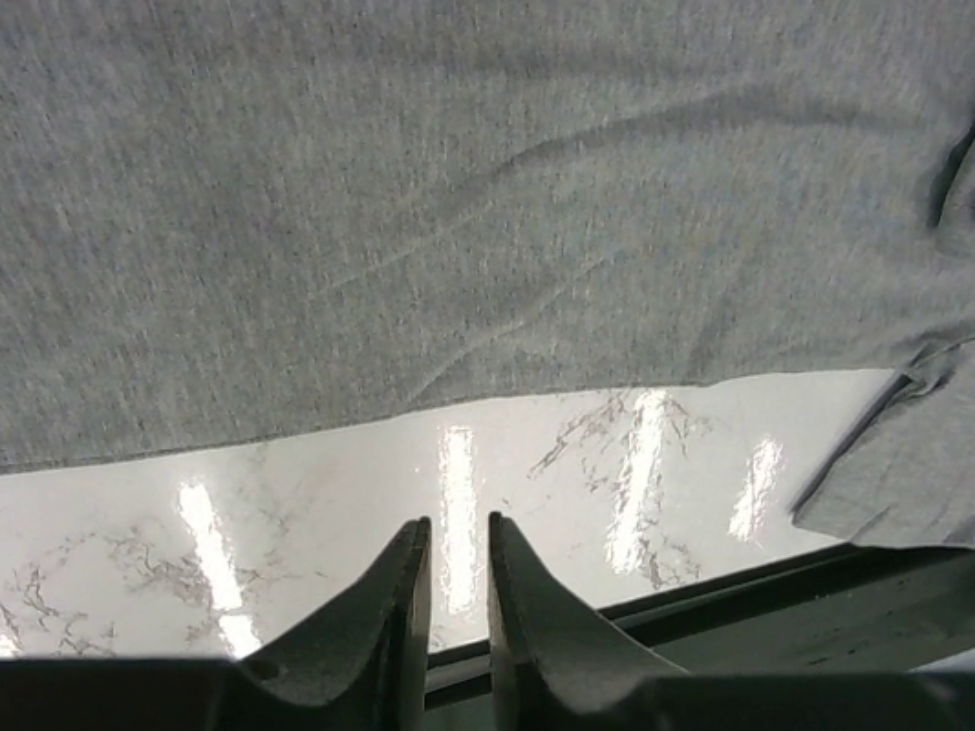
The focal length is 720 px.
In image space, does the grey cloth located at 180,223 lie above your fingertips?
yes
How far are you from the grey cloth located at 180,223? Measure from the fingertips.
98 millimeters
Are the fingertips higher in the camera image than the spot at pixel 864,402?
no
